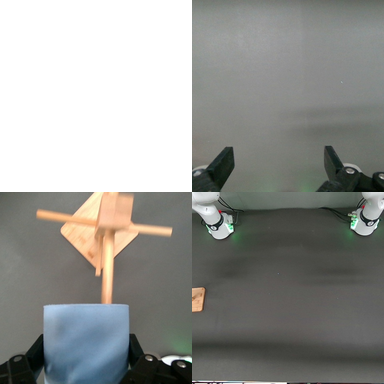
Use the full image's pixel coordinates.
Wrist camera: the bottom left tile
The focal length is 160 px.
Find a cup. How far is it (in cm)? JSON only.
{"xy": [86, 344], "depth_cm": 11.7}
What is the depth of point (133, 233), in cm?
45.3
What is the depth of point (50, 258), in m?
0.472
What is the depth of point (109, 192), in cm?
14.5
